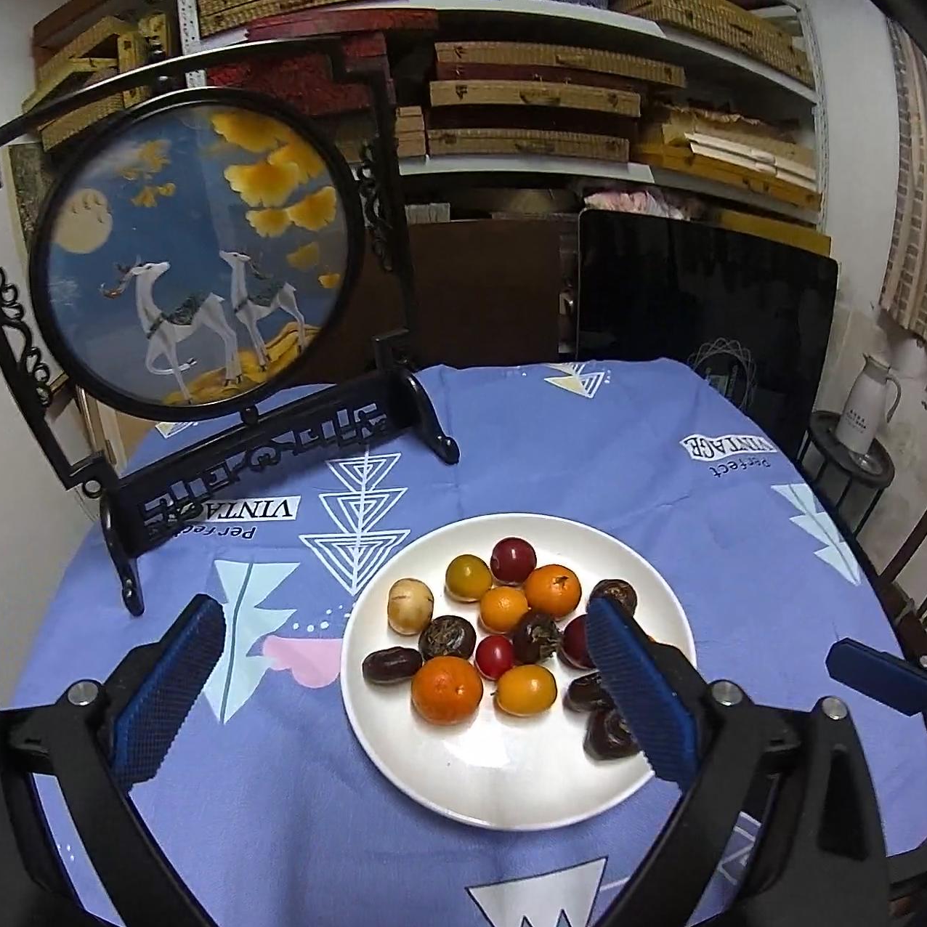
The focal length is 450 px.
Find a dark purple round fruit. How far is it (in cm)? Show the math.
Pixel: (513, 556)
Edges: (497, 580), (526, 541)
Size in pixels = √((526 - 497)² + (580 - 541)²) = 49 px
Actual size ≈ 3.8 cm
Depth = focal length · actual size / size in pixels = 450 · 3.8 / 49 = 34.9 cm
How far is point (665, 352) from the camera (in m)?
1.05
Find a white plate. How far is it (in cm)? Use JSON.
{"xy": [501, 773], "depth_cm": 23.7}
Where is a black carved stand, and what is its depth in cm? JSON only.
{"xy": [150, 504], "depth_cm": 41.0}
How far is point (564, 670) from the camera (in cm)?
28.9
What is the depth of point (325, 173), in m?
0.33
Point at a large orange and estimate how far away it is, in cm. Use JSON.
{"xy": [444, 688], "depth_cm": 25.2}
